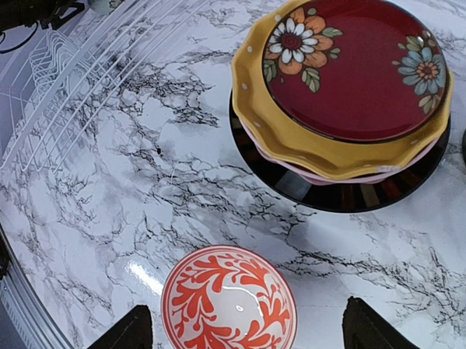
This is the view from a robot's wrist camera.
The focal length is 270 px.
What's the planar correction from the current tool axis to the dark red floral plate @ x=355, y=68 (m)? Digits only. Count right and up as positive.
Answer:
(0.093, 0.087)
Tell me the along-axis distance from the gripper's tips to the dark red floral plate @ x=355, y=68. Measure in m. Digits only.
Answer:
0.160
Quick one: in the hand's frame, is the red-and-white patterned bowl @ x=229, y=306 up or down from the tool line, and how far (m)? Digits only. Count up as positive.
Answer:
-0.119
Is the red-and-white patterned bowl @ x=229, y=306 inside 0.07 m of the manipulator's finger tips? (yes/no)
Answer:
No.
